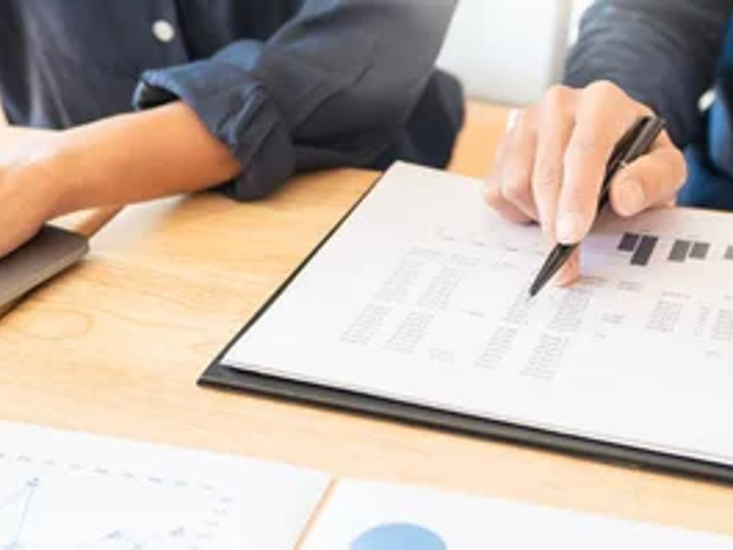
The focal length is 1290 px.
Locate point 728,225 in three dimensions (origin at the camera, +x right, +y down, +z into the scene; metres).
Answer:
(0.22, -0.03, 0.77)

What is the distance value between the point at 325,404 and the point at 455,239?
0.18 meters

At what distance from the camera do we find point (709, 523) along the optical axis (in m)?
0.52

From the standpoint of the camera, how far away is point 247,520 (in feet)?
1.76

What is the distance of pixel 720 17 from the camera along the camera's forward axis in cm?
108

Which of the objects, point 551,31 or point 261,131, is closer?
point 261,131

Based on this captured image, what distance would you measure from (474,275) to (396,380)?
115 millimetres

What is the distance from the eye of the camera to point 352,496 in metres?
0.55

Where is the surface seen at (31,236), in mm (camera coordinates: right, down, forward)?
(-199, -23, 789)

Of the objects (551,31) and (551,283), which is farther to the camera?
(551,31)

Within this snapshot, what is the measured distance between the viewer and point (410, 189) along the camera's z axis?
845 mm

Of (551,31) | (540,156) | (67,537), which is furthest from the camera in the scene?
(551,31)

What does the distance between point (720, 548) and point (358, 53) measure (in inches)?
20.6

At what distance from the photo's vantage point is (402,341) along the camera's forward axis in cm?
65

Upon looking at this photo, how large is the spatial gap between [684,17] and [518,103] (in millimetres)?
1202

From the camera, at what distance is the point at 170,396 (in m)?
0.63

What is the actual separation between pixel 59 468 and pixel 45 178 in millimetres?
280

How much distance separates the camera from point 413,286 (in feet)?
2.31

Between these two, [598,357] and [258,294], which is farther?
[258,294]

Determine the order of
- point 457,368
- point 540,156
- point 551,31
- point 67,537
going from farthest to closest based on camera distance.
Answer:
point 551,31 > point 540,156 > point 457,368 > point 67,537

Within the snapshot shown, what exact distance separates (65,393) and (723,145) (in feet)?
2.23

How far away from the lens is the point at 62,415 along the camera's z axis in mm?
622

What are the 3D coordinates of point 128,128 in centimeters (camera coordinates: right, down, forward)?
(-16, -10, 86)
